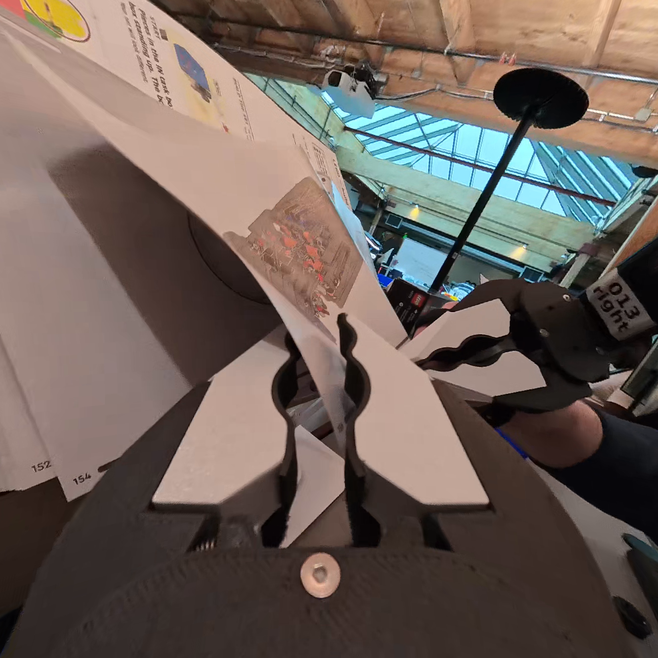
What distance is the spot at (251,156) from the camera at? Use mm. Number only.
163

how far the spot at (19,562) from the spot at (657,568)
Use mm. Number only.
845

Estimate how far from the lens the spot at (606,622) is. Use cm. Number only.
4.5

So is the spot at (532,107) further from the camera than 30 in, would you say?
Yes.

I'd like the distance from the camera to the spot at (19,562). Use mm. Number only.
207

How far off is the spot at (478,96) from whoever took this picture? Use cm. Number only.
405.9

